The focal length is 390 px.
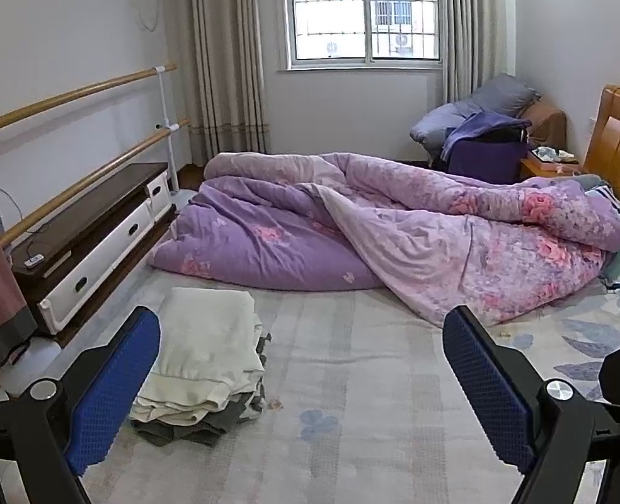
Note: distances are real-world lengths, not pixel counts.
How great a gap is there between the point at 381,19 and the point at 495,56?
1.11 meters

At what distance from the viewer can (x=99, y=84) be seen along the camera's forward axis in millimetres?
1955

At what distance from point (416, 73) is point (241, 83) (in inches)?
62.97

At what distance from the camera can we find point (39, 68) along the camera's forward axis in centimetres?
166.5

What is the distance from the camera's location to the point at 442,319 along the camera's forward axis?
41.05 inches

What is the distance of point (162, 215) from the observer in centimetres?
266.3

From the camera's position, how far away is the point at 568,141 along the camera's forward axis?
2180 millimetres

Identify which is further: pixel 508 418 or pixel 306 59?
pixel 306 59

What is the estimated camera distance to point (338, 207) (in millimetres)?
1319

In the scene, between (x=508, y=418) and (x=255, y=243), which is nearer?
(x=508, y=418)

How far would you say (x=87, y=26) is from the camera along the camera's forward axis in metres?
2.01

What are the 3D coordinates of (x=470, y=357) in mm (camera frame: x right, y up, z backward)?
(48, -33, -108)

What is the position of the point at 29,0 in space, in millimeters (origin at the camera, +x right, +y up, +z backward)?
(-1628, 1383, -1419)

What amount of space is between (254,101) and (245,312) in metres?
2.86

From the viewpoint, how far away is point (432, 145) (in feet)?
8.67

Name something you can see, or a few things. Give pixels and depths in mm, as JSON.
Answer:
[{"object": "crumpled purple floral duvet", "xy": [396, 232], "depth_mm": 1213}, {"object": "low cabinet", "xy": [92, 232], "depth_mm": 1979}, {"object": "bed", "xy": [331, 477], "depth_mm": 680}]

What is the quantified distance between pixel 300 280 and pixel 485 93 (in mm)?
2470

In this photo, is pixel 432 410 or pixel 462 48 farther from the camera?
pixel 462 48
